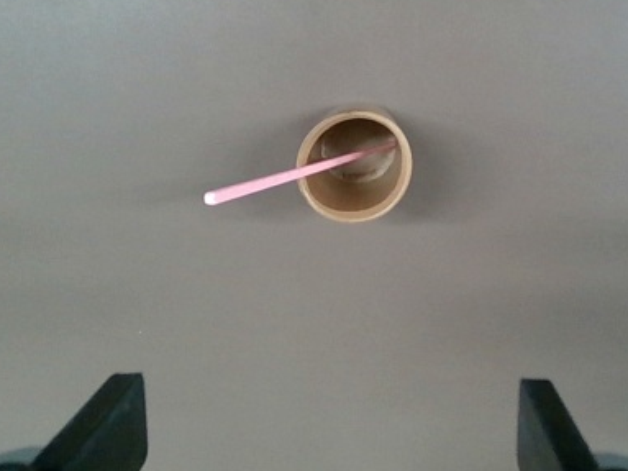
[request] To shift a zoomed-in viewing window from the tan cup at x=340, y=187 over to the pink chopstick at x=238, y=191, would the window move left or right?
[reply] left
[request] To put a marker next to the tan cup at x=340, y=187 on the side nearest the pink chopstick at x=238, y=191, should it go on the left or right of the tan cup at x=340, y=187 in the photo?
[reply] left
